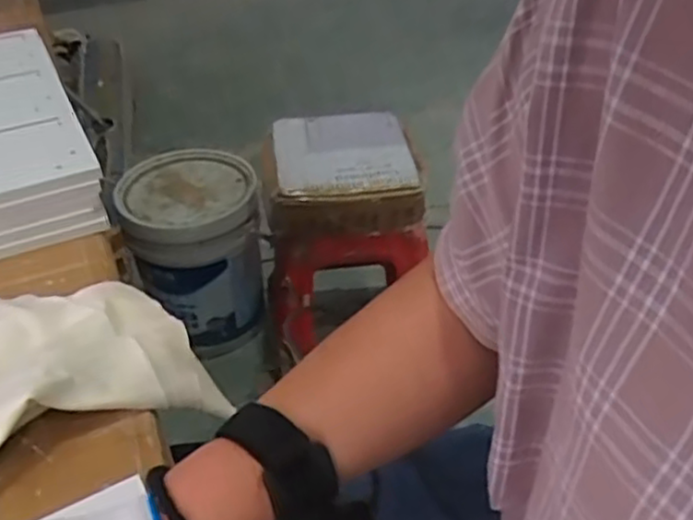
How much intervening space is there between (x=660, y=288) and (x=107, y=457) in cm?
37.1

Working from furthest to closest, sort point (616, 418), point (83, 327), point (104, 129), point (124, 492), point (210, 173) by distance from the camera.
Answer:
1. point (104, 129)
2. point (210, 173)
3. point (83, 327)
4. point (124, 492)
5. point (616, 418)

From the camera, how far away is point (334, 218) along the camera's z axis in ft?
4.23

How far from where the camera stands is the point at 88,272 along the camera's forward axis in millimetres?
630

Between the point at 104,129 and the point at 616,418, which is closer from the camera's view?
the point at 616,418

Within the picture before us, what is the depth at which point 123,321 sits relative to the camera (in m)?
0.55

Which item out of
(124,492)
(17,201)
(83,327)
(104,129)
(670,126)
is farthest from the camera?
(104,129)

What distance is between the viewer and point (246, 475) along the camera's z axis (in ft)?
1.12

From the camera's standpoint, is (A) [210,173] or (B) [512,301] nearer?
(B) [512,301]

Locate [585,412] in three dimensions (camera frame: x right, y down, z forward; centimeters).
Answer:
(8.6, 5.5, 25.3)

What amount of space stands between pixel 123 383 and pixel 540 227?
1.073 ft

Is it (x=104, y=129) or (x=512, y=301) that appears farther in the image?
(x=104, y=129)

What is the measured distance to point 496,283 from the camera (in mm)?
343

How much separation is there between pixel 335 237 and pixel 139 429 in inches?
33.99

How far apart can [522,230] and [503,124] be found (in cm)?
5.0

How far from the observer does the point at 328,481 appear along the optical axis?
0.36 metres

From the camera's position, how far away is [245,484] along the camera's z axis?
340 millimetres

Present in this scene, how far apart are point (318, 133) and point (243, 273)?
411 millimetres

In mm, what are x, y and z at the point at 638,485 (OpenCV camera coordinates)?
(97, 75, 235)

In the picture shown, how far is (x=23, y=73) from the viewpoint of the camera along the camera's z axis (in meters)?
0.82

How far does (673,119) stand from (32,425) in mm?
440

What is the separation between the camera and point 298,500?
354 mm

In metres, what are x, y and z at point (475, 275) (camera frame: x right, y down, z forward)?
(0.063, 0.007, 0.347)
